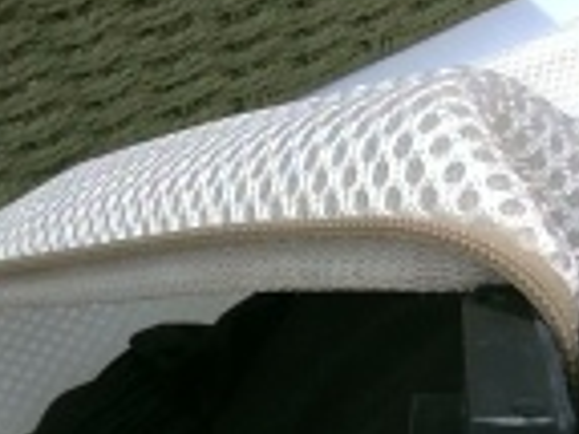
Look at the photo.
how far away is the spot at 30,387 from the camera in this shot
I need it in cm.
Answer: Around 21.5 cm.
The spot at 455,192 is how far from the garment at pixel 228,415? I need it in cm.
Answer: It comes to 11.9 cm.
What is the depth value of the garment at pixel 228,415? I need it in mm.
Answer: The garment at pixel 228,415 sits about 209 mm away.
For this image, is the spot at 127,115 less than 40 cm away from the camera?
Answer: Yes
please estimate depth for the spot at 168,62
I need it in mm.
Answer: Roughly 310 mm from the viewpoint.
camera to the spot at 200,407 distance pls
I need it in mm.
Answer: It's 212 mm away.
